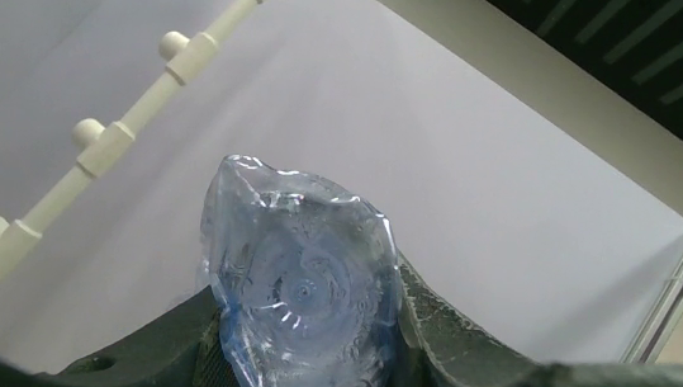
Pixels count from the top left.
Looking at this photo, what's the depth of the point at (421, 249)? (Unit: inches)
33.2 in
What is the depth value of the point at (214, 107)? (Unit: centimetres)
89.5 cm
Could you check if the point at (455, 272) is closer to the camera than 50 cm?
no
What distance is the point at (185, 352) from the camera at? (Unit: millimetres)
81 mm
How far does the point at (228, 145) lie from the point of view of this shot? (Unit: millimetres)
881 mm
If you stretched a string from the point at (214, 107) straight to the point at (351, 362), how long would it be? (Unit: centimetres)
82.3 cm
